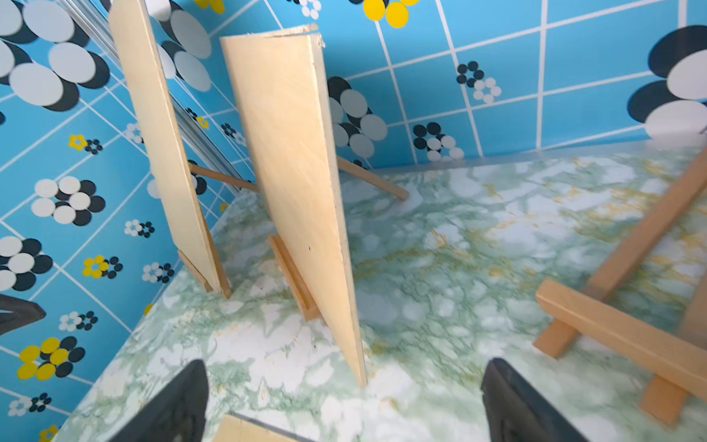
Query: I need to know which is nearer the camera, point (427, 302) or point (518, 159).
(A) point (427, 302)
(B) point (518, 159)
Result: A
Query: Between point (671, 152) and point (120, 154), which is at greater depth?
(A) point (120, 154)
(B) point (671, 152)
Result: A
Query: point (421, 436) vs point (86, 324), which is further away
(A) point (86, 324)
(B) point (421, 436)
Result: A
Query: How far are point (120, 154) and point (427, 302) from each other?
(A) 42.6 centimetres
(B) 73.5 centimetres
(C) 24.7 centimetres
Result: B
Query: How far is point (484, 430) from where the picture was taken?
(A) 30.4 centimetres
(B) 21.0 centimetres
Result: A
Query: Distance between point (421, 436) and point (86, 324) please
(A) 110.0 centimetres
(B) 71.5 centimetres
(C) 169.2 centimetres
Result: B
